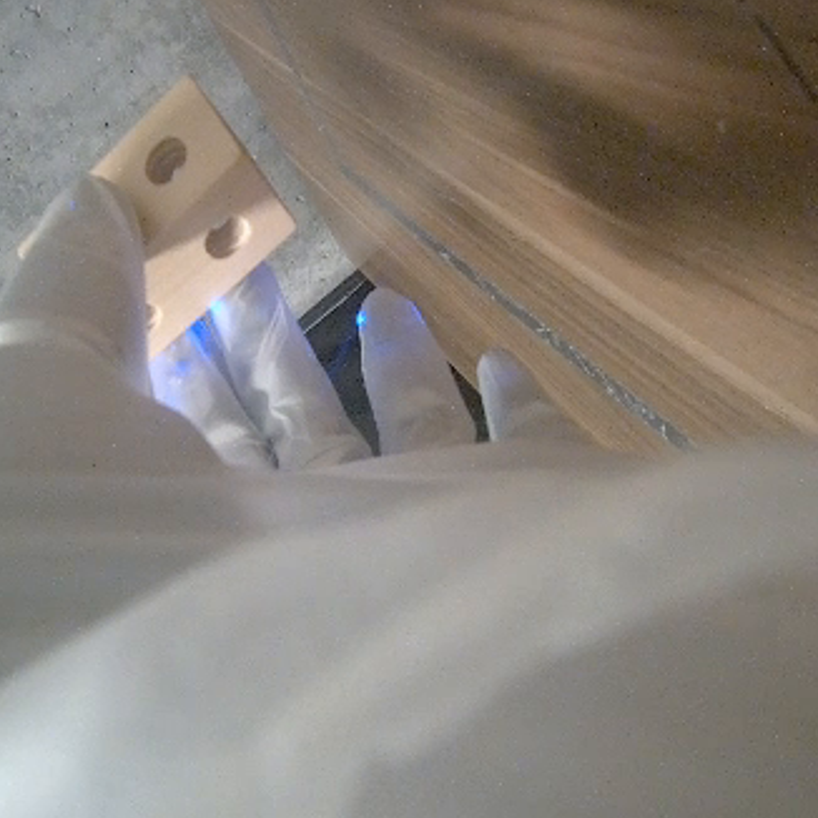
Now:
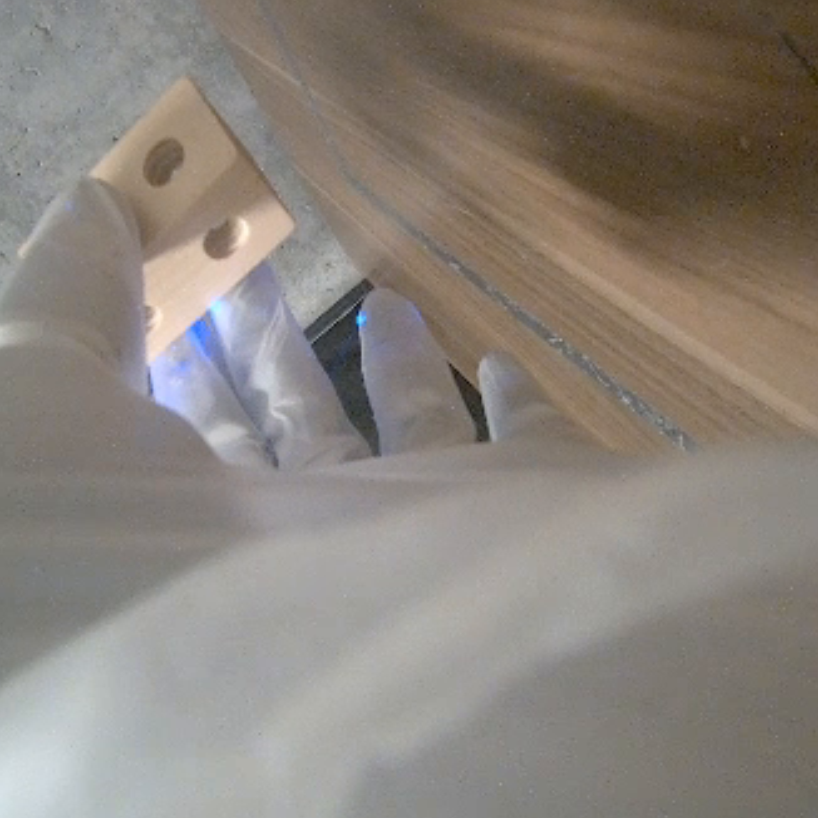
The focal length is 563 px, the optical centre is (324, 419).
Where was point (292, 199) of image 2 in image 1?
[285, 188]
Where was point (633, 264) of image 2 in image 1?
[616, 252]
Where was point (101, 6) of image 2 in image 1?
out of view
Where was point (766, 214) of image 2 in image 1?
[742, 200]
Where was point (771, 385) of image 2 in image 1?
[749, 372]
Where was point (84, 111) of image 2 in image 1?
[75, 96]
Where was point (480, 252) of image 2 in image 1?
[469, 241]
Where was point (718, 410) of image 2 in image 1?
[699, 398]
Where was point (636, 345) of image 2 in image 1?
[619, 333]
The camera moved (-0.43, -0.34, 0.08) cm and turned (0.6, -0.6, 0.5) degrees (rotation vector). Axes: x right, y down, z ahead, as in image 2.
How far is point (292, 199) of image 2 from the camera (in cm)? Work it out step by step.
Same point in image 1: (285, 188)
Lens distortion: small, but non-square pixels can throw off triangulation
Estimated depth ≈ 76.9 cm
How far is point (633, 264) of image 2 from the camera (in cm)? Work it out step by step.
Same point in image 1: (616, 252)
Lens distortion: small, but non-square pixels can throw off triangulation
Estimated depth ≈ 21.8 cm
